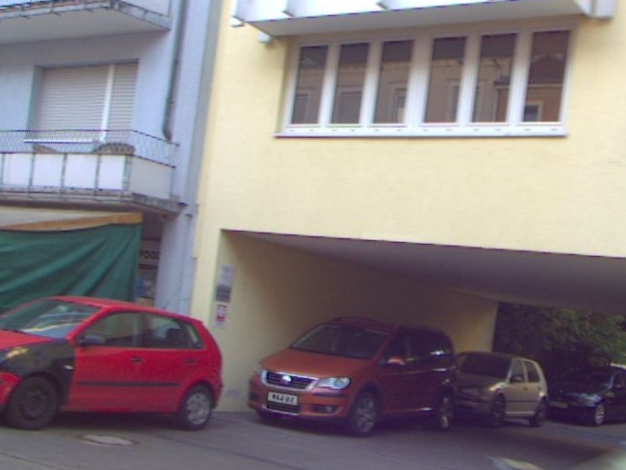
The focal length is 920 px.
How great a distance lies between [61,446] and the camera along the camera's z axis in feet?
30.2

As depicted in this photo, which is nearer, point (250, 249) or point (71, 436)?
point (71, 436)

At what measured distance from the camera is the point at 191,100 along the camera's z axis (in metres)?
14.5

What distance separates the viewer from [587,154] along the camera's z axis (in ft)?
34.6

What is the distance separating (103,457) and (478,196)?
17.6ft

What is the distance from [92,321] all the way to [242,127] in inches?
168

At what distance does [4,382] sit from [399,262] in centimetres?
674

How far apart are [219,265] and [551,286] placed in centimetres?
546

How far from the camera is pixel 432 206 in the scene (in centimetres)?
1174

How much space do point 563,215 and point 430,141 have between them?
2.11m

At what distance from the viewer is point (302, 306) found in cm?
1554

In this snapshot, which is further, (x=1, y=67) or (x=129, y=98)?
(x=1, y=67)

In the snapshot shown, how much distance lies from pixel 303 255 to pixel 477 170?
4782 millimetres

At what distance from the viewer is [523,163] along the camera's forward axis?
36.2ft

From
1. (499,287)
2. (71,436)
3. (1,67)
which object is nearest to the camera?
(71,436)

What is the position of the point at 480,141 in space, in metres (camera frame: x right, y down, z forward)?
(2.10, -1.12, 11.45)

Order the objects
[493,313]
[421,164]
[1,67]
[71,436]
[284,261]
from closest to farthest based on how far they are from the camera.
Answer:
[71,436] → [421,164] → [284,261] → [1,67] → [493,313]

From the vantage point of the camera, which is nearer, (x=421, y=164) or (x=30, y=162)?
(x=421, y=164)

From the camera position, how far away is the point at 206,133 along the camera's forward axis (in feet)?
47.6

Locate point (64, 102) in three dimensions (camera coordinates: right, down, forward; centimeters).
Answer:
(-423, -215, 1685)

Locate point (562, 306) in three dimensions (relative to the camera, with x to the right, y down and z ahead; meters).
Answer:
(5.37, 1.46, 19.26)

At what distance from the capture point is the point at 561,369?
24.8 metres

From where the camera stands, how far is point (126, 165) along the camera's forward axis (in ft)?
45.4
